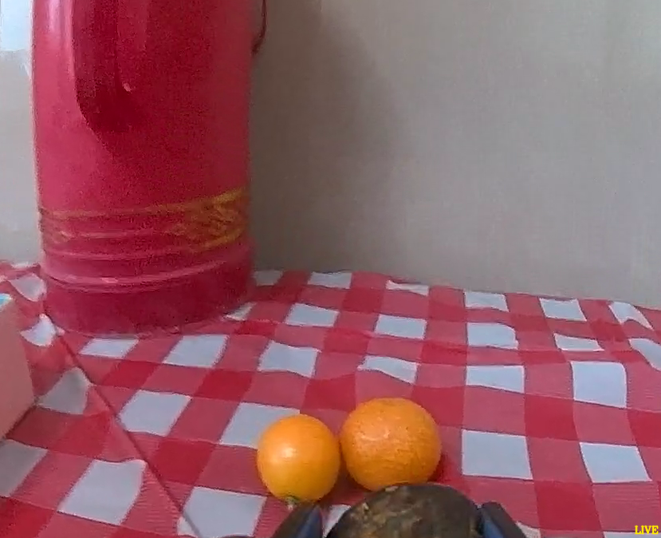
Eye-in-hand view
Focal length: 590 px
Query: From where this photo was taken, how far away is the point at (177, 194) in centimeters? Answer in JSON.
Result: {"estimate_cm": 33.9}
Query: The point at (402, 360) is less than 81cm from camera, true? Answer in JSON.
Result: {"estimate": true}
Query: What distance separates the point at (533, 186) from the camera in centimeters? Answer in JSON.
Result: {"estimate_cm": 42.7}
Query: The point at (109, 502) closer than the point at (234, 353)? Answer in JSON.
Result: {"estimate": true}
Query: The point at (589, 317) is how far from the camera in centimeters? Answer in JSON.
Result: {"estimate_cm": 39.0}
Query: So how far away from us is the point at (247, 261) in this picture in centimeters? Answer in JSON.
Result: {"estimate_cm": 40.5}
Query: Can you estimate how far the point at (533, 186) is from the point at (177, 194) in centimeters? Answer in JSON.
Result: {"estimate_cm": 25.6}
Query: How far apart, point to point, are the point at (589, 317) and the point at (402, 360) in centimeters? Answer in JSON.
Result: {"estimate_cm": 15.8}
